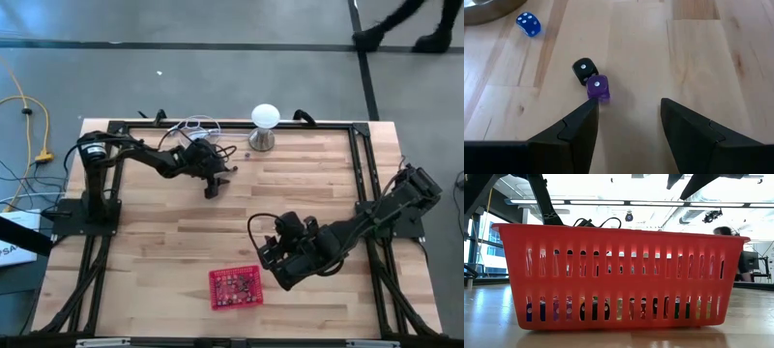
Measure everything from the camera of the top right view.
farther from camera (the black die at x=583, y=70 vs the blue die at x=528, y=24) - the blue die
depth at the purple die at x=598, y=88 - 0.10 metres
